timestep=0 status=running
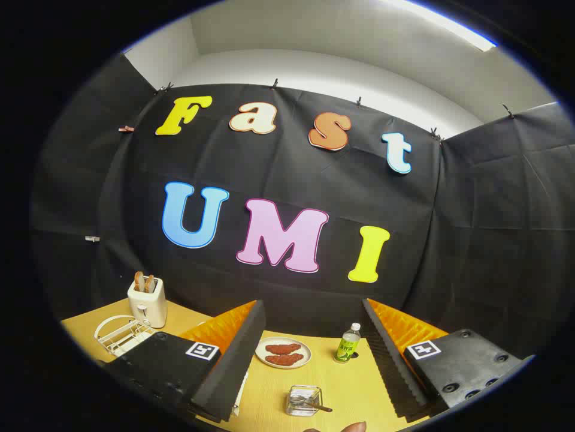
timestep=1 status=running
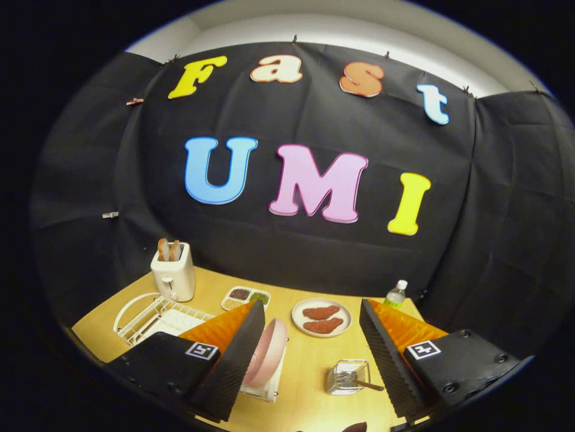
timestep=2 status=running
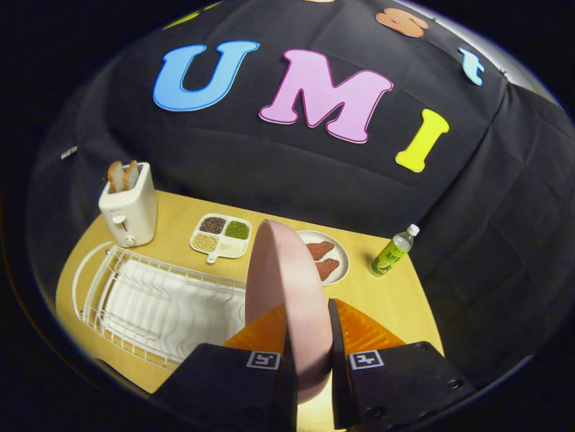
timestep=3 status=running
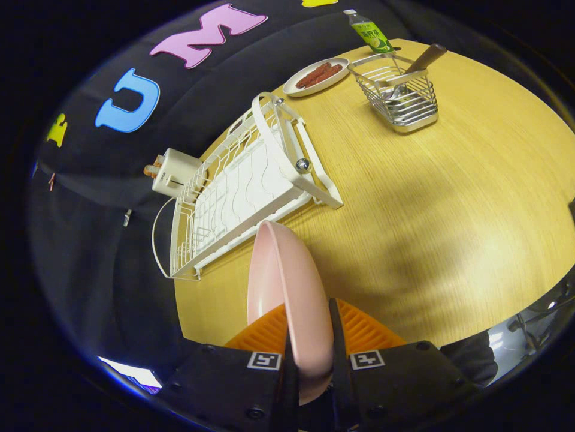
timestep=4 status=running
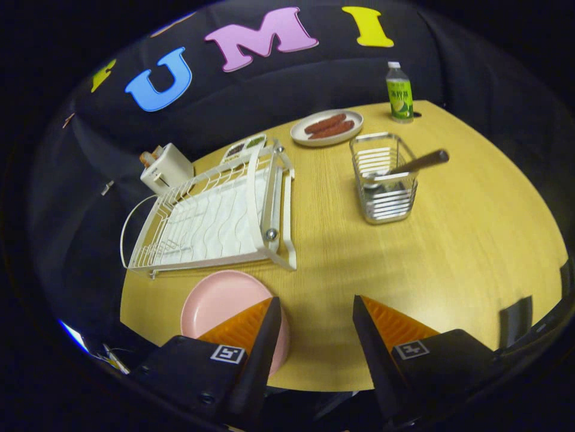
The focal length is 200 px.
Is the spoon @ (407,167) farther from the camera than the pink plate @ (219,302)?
no
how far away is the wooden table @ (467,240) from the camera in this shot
17.4 centimetres
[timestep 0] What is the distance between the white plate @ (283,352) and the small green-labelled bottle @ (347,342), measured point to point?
22.2 centimetres
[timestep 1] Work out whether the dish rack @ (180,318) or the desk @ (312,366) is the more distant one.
the dish rack
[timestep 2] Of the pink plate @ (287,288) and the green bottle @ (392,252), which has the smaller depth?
the pink plate
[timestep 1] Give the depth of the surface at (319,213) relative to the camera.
74.9 centimetres
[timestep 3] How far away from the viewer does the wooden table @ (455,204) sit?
14.2 centimetres
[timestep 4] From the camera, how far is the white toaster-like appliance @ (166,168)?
48.6 centimetres
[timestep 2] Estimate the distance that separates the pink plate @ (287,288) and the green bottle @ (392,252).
45.4 centimetres
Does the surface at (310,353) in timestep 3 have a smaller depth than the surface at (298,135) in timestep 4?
yes
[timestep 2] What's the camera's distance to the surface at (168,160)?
54.7 centimetres
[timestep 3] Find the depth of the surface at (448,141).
15.8 centimetres
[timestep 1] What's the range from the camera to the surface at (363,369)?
31.3 centimetres
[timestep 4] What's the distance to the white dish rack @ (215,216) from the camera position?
41.0 centimetres
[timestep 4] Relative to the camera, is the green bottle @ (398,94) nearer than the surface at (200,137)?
yes
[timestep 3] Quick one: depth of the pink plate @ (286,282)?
10.0 centimetres
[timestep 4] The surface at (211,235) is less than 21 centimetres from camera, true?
no
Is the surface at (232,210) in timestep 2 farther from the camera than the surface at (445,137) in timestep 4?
yes
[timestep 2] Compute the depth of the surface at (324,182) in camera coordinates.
65.1 centimetres
